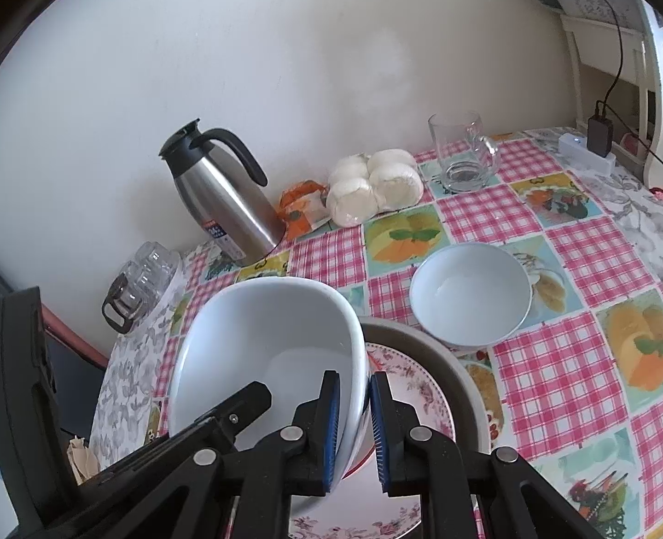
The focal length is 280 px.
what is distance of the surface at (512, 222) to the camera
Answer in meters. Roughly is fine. Maybe 0.32 meters.
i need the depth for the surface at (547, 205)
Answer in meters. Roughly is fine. It's 0.31 meters away.
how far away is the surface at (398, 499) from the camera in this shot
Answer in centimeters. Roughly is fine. 16 centimeters from the camera.
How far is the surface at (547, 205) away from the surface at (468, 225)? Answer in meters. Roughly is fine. I get 0.13 meters.
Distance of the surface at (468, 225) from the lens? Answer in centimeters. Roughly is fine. I'd estimate 34 centimeters.
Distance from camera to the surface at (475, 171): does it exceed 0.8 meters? no
